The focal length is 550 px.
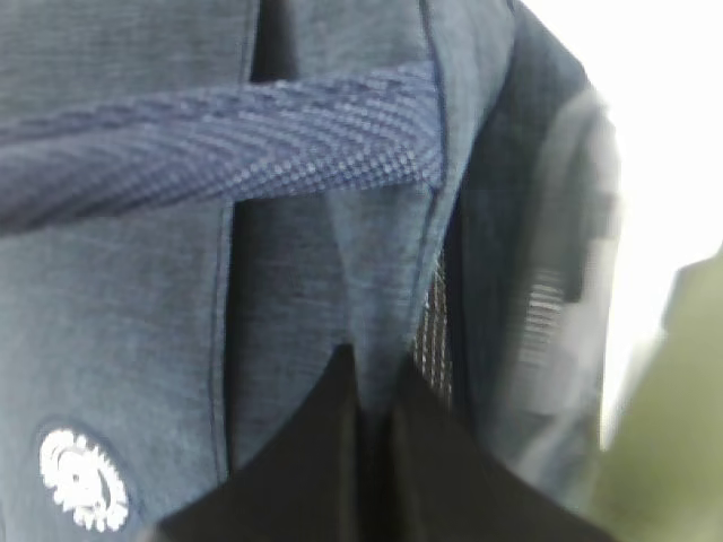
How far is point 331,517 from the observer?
0.059m

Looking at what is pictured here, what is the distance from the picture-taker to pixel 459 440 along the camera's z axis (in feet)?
0.267

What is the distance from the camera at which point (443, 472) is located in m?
0.072

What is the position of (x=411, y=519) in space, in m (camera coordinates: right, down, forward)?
(0.006, 0.030, 0.062)

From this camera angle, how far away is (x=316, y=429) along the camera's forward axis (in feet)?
0.272

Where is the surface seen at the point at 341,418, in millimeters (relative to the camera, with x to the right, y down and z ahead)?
(-3, 26, 87)

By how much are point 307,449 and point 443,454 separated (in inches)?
0.74

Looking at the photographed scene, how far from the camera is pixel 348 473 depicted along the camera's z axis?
72 mm

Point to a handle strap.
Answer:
(227, 148)

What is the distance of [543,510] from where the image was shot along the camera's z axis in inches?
2.47

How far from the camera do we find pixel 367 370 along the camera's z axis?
0.104 m

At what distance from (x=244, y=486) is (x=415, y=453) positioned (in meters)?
0.024

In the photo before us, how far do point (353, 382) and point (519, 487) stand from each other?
0.038 metres

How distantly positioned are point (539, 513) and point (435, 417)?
2.7 centimetres

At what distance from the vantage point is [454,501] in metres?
0.065
